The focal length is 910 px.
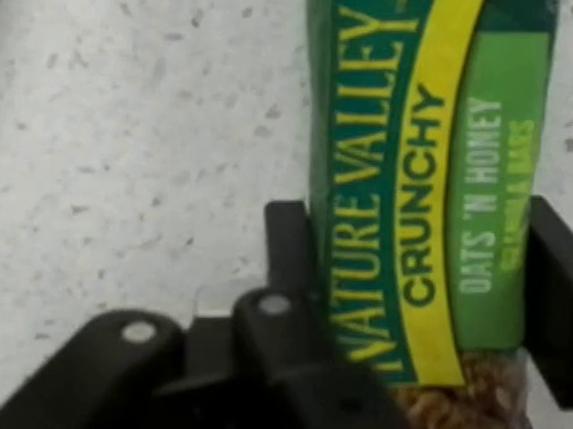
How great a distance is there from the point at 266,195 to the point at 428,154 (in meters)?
0.059

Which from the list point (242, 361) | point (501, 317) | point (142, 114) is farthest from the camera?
point (142, 114)

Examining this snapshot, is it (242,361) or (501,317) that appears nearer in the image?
(242,361)

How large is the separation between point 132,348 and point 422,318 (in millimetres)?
53

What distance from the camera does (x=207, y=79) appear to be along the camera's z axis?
183 mm

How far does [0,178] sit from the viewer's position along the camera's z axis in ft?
0.612

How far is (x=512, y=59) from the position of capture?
13.5 centimetres

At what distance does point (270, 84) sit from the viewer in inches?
7.27

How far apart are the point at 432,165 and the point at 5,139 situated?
9.1cm

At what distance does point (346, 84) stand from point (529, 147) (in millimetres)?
30

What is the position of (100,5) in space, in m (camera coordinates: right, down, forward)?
(-0.037, -0.041, 0.176)

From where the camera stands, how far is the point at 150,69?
18.1 centimetres

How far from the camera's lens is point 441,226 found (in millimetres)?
144

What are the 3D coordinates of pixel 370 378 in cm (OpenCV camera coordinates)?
(0.9, 1.8, 10.3)

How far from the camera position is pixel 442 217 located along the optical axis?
14.4 cm

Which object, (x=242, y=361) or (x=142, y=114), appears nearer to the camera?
(x=242, y=361)

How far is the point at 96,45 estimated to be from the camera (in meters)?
0.179

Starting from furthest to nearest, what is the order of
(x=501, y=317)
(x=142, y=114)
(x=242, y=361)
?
(x=142, y=114) > (x=501, y=317) > (x=242, y=361)

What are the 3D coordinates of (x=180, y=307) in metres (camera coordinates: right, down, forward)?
(-0.023, 0.020, 0.199)

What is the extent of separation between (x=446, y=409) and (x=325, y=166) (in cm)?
4.6

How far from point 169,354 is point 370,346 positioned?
1.67 inches

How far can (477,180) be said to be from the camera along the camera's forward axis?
0.142 metres
